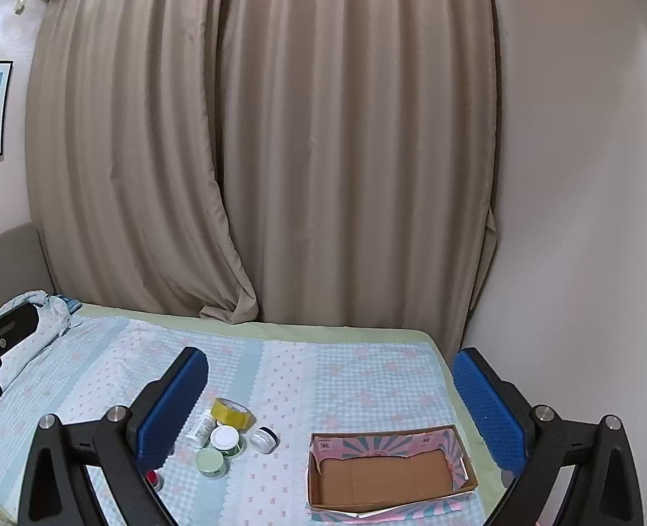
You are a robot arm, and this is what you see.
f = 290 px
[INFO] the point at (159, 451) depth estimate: 0.061 m
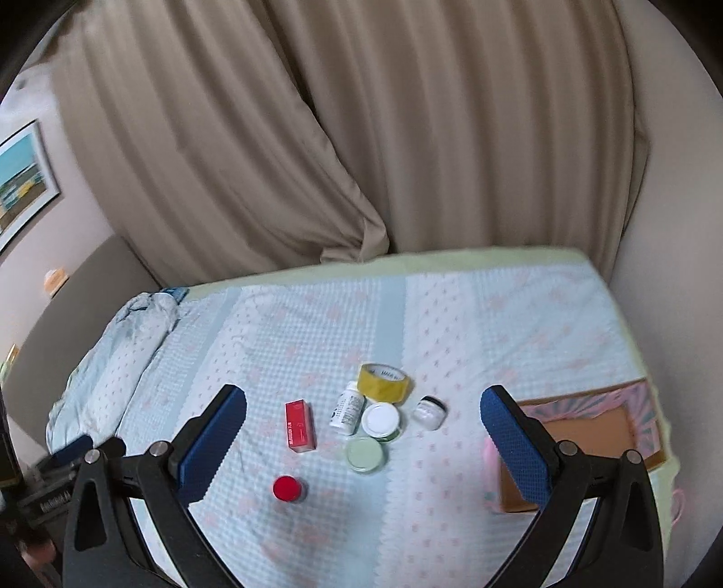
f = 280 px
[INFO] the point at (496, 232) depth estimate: 0.801 m
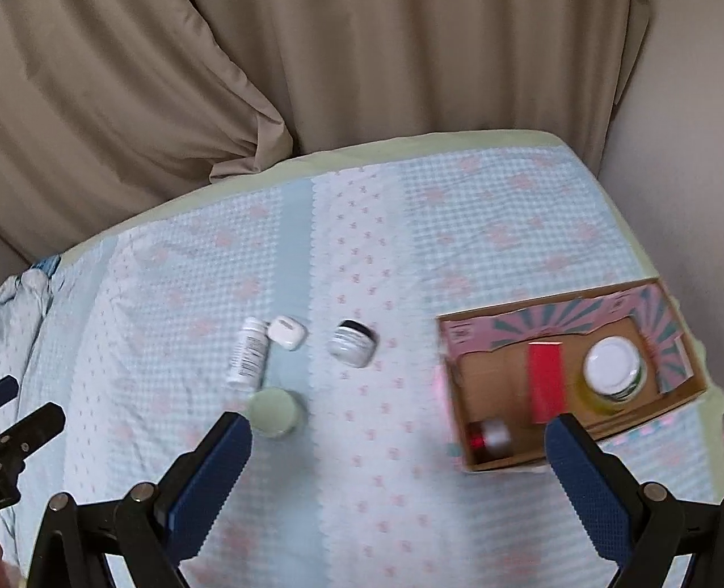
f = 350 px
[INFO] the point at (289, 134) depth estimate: 0.762 m
